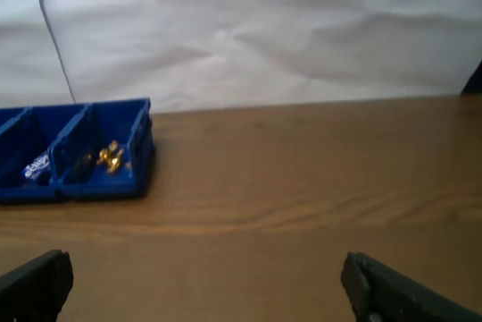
1. How far are you from the blue tray seen at 4,135? Measure from the fingertips.
0.416 meters.
